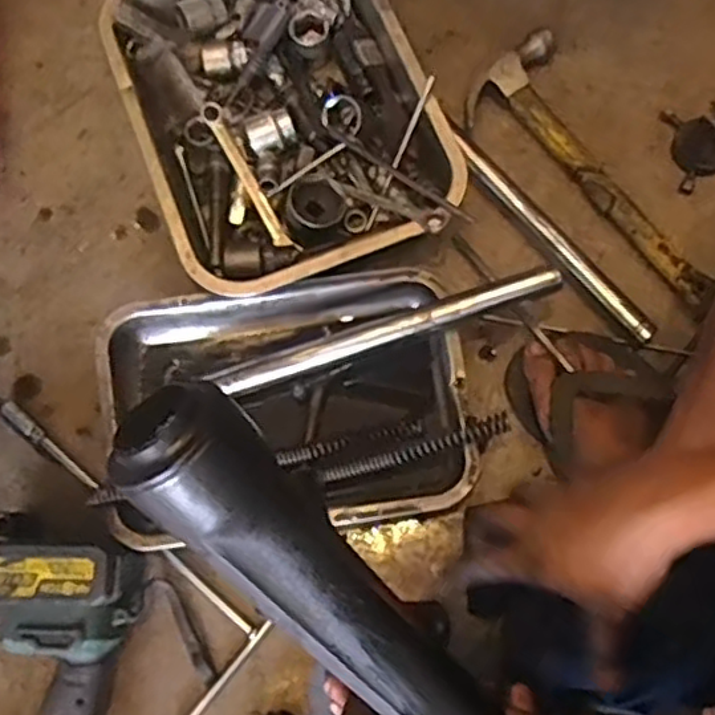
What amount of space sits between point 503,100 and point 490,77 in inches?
1.03

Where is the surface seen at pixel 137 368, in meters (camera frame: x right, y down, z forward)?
(-0.204, 0.010, 0.730)

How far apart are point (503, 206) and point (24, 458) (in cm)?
50.9

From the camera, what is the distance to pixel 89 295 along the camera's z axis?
772mm

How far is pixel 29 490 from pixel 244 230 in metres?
0.313

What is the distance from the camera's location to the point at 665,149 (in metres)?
0.780

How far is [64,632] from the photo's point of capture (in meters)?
0.603

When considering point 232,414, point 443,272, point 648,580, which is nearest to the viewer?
point 232,414

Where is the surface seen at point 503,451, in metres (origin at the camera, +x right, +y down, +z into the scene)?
(0.130, 0.084, 0.692)

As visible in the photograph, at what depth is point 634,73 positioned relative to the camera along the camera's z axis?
817 millimetres

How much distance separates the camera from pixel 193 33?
822 mm

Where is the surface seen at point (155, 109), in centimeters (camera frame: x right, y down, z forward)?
(-20.5, -25.2, 81.0)

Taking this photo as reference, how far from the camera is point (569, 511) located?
1.413 ft

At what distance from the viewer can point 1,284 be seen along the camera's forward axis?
78.2 cm

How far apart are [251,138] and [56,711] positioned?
53.9 cm

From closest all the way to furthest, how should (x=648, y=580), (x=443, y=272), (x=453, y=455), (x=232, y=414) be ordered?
(x=232, y=414) < (x=648, y=580) < (x=453, y=455) < (x=443, y=272)

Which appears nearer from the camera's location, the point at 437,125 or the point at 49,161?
the point at 437,125

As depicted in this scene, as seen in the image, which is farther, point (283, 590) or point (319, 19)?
point (319, 19)

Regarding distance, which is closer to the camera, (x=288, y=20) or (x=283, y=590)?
(x=283, y=590)

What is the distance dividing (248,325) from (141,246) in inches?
5.55

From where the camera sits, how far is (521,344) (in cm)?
72.6

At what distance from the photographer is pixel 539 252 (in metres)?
0.753

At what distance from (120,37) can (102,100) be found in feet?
0.239
